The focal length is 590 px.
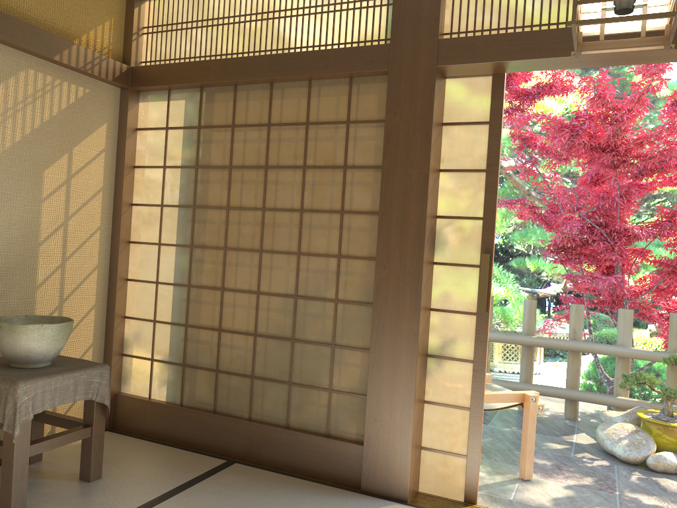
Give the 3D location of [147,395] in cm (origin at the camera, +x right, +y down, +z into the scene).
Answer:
(-124, 92, 381)

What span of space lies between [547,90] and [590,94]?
1217mm

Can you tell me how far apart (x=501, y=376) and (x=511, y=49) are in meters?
6.83

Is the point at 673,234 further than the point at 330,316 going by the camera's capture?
Yes

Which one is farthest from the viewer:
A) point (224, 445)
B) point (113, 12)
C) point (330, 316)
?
point (113, 12)

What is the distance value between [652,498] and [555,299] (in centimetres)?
535

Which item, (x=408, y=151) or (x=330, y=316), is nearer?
(x=408, y=151)

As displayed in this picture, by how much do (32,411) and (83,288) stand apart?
1.20 meters

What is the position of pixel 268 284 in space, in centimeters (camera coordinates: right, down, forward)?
(-42, 18, 346)

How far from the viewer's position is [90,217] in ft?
12.1

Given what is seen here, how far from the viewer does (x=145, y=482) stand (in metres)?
3.01

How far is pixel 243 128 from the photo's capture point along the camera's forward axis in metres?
3.55

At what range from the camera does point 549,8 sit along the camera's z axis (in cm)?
284

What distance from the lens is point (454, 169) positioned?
3123mm

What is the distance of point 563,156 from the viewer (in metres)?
5.13

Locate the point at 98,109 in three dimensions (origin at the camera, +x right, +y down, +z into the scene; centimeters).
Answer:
(-151, -91, 369)

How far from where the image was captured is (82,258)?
144 inches

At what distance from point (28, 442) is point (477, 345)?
218cm

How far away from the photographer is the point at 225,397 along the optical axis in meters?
3.56

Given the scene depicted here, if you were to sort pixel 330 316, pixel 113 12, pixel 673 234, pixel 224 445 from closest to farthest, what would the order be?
pixel 330 316, pixel 224 445, pixel 113 12, pixel 673 234

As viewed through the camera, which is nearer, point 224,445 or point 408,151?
point 408,151

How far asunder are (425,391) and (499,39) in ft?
6.04

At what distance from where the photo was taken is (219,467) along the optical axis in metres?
3.27
